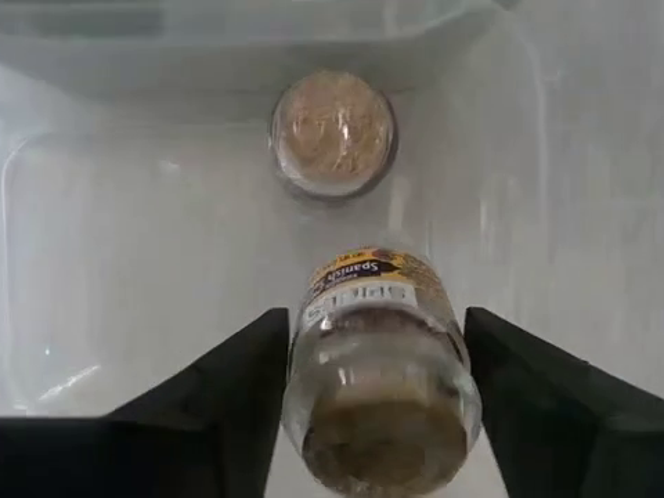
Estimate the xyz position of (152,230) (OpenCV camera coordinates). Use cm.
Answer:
(-7.3, -0.8, 18.4)

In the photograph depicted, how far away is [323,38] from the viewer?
7.10 inches

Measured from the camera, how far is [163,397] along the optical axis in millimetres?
64

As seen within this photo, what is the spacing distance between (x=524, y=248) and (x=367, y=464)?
135 millimetres

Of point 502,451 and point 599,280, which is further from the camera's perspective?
point 599,280

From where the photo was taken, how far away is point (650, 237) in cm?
18.8

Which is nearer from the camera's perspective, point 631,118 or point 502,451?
point 502,451

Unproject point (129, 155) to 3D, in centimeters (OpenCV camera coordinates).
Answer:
(-8.2, -3.8, 18.3)

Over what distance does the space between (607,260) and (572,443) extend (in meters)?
0.150

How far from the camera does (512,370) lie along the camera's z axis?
0.265ft

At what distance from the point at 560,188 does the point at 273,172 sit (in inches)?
4.76

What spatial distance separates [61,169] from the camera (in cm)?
18.3

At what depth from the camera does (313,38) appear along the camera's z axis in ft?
0.592

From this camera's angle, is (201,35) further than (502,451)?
Yes

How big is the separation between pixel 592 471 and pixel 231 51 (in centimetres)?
17.9

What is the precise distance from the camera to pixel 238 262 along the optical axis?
0.185 metres

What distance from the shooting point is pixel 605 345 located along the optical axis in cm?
18.9
